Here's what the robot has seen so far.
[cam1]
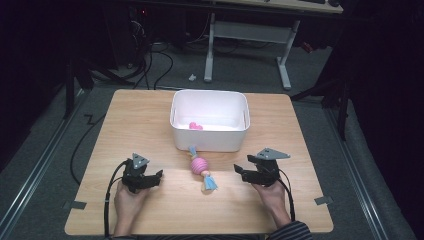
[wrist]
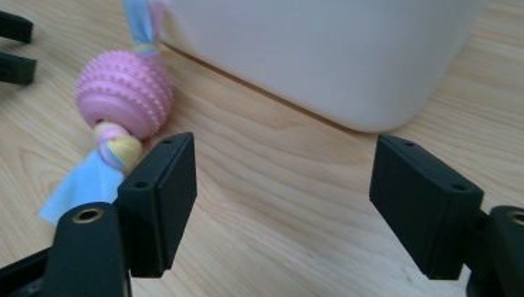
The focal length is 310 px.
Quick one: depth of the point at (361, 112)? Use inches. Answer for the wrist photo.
6.7

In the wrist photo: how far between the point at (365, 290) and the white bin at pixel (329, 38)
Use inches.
4.7

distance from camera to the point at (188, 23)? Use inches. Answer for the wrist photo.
8.5

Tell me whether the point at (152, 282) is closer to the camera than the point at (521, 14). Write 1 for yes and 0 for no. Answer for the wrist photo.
1

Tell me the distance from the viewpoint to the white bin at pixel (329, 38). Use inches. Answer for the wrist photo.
5.8

